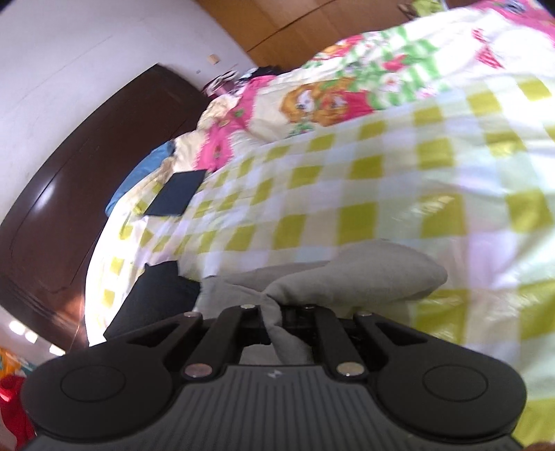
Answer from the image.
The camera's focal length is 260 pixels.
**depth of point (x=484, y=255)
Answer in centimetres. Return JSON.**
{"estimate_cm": 19.2}

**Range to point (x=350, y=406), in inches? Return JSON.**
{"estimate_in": 1.7}

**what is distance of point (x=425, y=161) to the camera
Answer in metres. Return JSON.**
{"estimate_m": 0.305}

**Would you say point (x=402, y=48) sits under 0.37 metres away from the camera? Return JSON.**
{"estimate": false}

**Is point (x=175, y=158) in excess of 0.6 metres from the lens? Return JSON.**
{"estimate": true}

